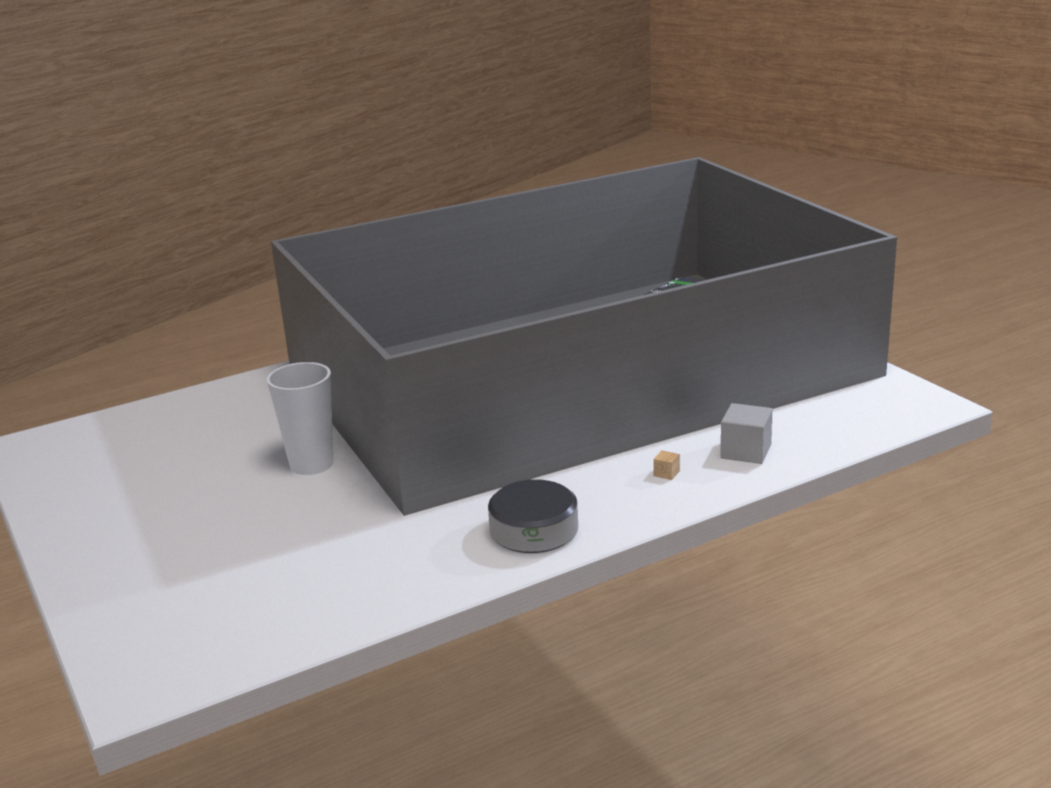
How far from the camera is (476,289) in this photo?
1.64 metres

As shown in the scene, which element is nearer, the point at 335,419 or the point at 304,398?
the point at 304,398

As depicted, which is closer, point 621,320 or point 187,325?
point 621,320

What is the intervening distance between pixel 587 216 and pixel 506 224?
118mm

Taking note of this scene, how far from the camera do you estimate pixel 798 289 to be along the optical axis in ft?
4.45

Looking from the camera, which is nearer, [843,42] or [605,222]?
[605,222]

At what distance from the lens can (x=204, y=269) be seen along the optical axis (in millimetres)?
4022

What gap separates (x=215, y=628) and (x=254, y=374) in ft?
1.74

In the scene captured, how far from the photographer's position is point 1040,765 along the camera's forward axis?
2.02m

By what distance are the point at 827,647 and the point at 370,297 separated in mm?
1213

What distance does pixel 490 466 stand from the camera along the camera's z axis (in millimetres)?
1266

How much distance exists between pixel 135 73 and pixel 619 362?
2.82m

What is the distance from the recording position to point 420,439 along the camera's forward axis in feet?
4.00

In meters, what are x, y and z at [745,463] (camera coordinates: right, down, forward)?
(0.227, 0.072, 1.300)

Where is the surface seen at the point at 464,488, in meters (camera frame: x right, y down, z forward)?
(-0.061, 0.094, 1.263)

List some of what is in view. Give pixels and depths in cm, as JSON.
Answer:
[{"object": "cup", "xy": [304, 415], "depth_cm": 129.1}, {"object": "block", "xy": [666, 465], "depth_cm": 127.2}]

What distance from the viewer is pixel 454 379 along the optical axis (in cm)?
120.9

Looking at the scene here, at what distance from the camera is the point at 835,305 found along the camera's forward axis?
1.39 m
